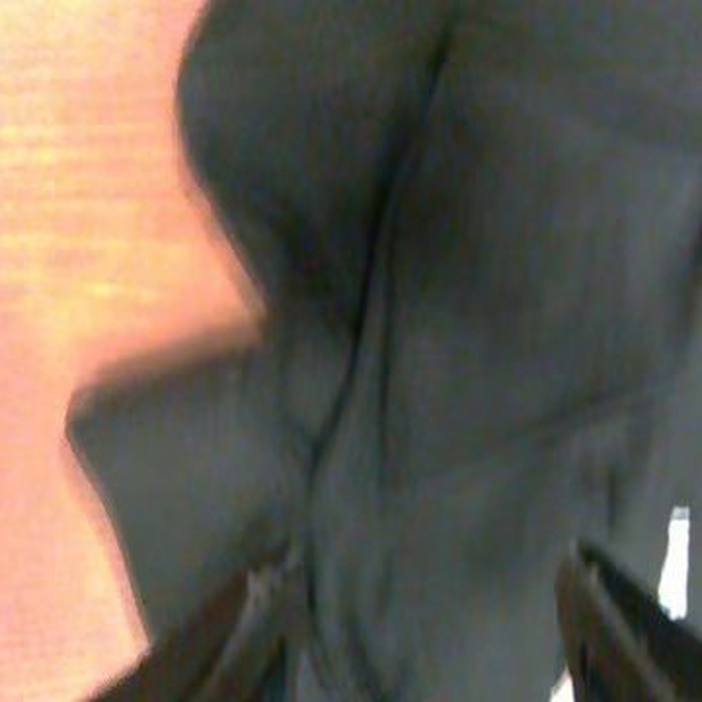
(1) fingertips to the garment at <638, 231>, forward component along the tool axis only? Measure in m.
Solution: Something like 0.161 m.
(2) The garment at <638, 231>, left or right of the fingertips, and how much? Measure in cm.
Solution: 7.7 cm right, roughly.
